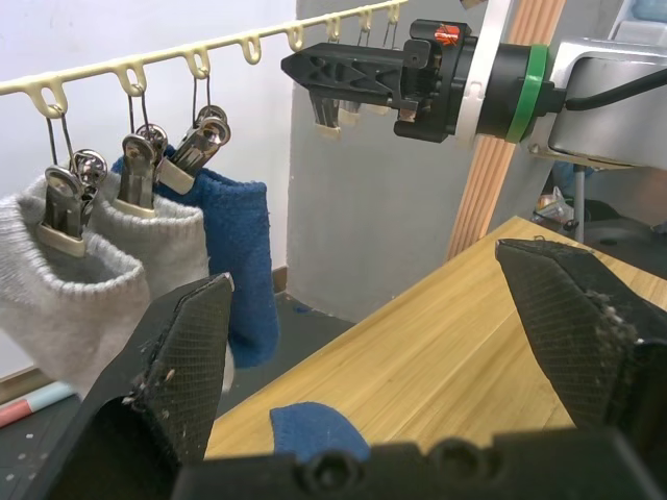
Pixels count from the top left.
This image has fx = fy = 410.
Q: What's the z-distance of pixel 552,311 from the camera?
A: 0.081 meters.
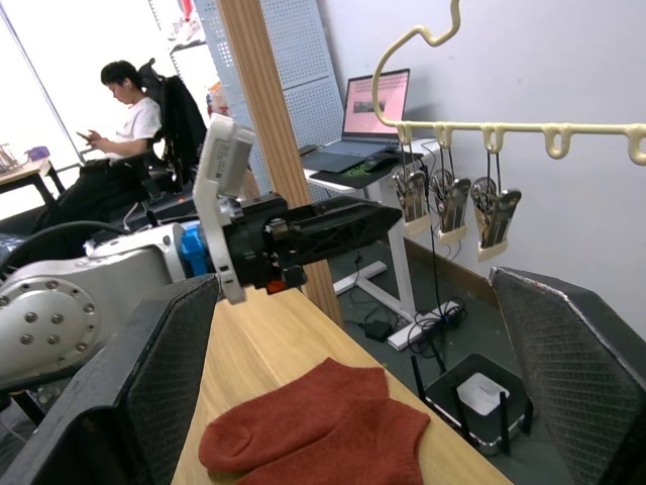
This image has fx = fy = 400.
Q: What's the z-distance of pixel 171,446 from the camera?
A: 0.074 meters.
